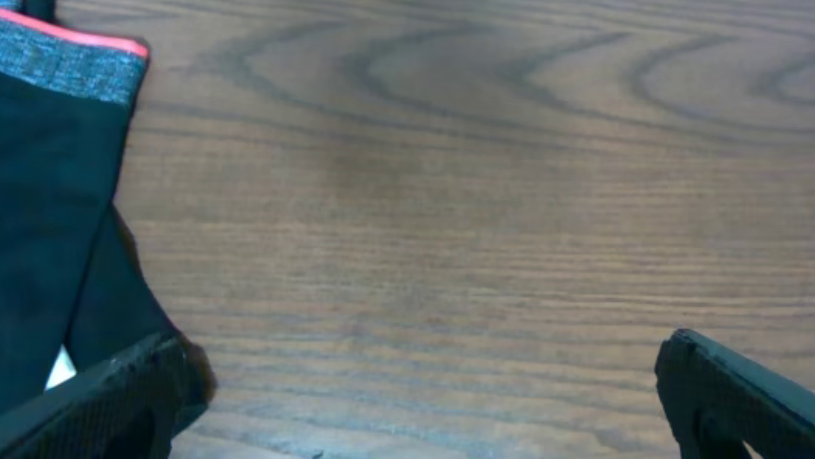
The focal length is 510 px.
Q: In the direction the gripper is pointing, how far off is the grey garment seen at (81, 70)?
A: 247 millimeters or so.
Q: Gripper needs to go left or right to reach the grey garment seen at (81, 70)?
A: Going by the photo, left.
